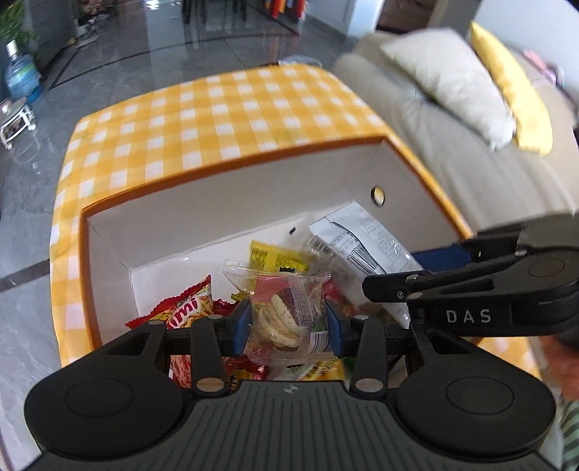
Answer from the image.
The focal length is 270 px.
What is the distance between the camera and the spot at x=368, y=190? I'd estimate 309mm.
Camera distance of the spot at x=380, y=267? Approximately 178mm.
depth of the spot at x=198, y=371 65mm from the camera.
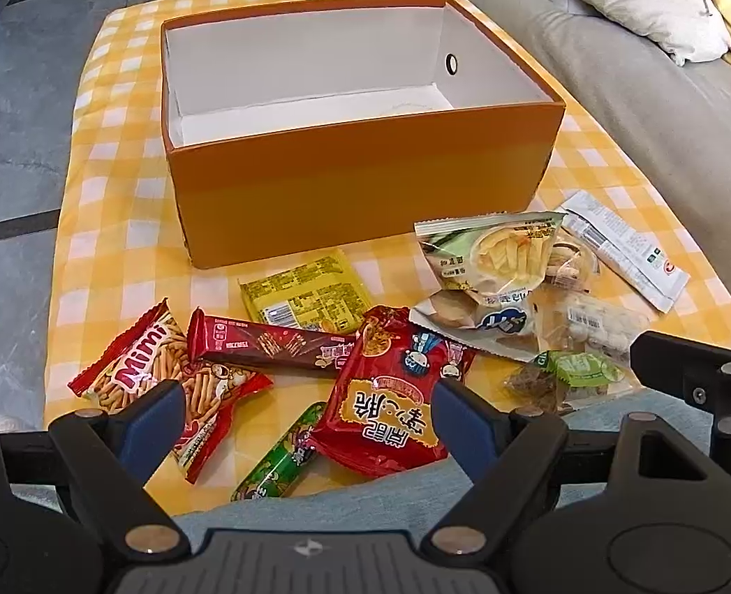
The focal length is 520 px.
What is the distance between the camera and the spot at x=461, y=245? I'd estimate 318mm.
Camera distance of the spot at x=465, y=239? Approximately 319mm.
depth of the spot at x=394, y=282 389mm from the camera.
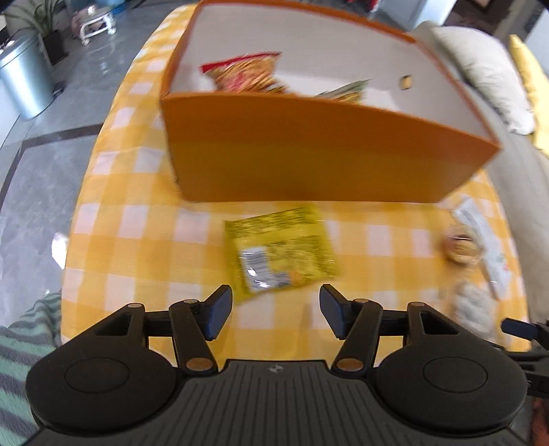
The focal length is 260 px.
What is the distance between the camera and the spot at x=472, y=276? I'd estimate 235mm.
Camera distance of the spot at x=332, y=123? Approximately 144mm.
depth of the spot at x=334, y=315 112mm from the camera.
